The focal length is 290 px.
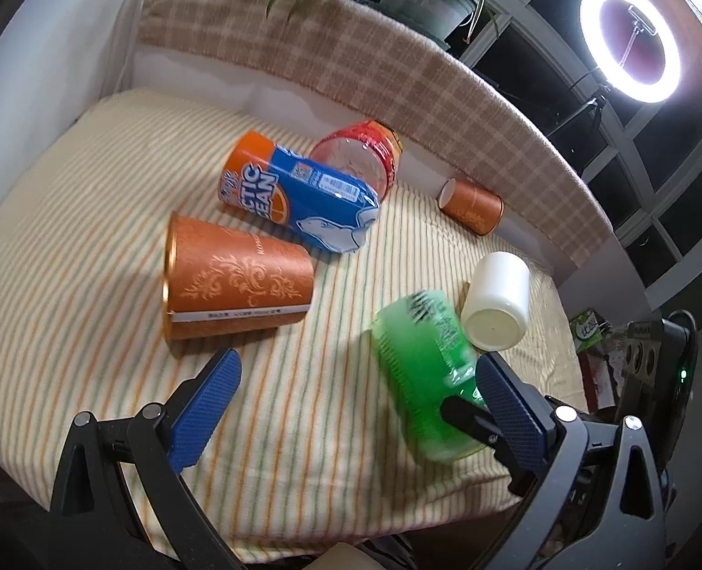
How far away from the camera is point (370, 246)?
0.283 m

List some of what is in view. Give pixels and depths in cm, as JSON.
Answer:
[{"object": "striped cloth", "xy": [308, 396], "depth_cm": 17.7}]

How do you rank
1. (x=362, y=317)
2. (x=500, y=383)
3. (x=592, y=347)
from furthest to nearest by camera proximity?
(x=592, y=347) > (x=362, y=317) > (x=500, y=383)

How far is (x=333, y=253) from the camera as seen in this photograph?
0.254m

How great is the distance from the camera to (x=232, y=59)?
253 millimetres

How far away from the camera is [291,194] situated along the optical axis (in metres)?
0.197

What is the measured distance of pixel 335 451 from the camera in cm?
16.3

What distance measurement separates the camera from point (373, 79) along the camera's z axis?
0.925 feet

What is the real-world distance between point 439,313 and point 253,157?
0.567 feet

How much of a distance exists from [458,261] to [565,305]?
58.5 cm

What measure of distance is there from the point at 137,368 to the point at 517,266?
1.151 feet

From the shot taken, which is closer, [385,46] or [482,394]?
[482,394]

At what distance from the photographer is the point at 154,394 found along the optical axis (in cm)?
12.8

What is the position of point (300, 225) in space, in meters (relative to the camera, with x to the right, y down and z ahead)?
(-0.038, -0.045, 0.212)

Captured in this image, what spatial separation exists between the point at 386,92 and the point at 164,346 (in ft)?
1.161

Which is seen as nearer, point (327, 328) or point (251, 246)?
point (251, 246)

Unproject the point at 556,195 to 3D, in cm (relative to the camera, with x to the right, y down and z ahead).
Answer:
(35.7, -15.1, 38.1)

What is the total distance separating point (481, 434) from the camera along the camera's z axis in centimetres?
12.9
